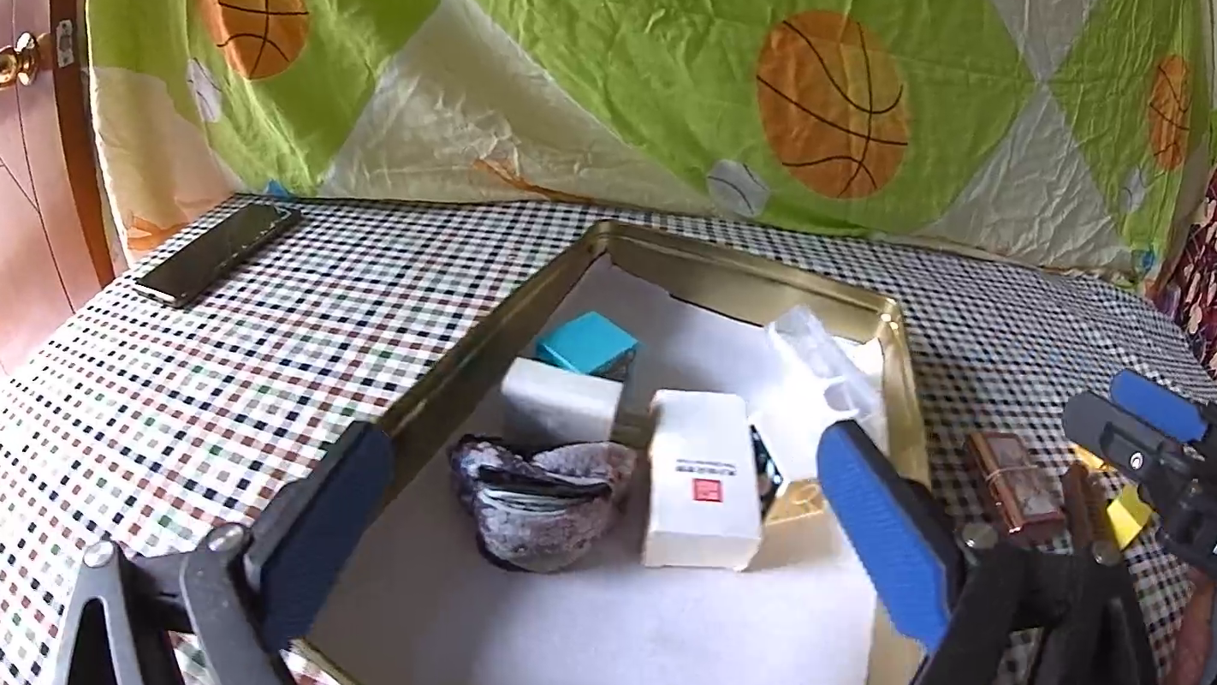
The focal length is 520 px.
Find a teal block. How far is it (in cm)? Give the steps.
Pixel: (585, 342)
Opposite edges: (550, 331), (634, 356)
Size in the image = √((634 − 550)² + (356 − 331)²) = 88 px
True size ≈ 4.1 cm
Depth = focal length × true size / size in the image = 520 × 4.1 / 88 = 24.2 cm
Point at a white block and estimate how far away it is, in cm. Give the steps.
Pixel: (561, 407)
Opposite edges: (499, 394), (612, 426)
Size in the image = √((612 − 499)² + (426 − 394)²) = 117 px
True size ≈ 4.7 cm
Depth = focal length × true size / size in the image = 520 × 4.7 / 117 = 20.9 cm
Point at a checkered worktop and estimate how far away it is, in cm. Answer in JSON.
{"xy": [187, 376], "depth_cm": 22.9}
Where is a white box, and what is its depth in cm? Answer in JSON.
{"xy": [702, 492], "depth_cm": 17.7}
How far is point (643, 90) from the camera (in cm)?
39.2
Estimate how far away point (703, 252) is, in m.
0.32
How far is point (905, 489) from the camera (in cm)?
7.7
